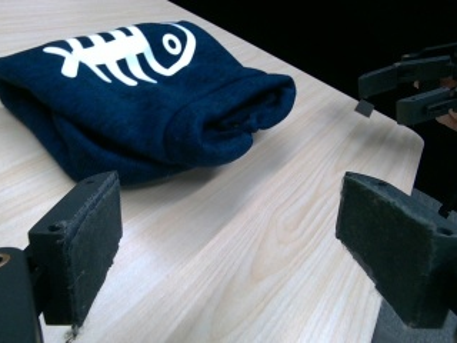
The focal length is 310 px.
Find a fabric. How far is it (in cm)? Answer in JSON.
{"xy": [140, 103], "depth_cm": 20.3}
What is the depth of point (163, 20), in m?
0.465
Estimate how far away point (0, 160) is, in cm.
19.3
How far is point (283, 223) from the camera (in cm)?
21.7
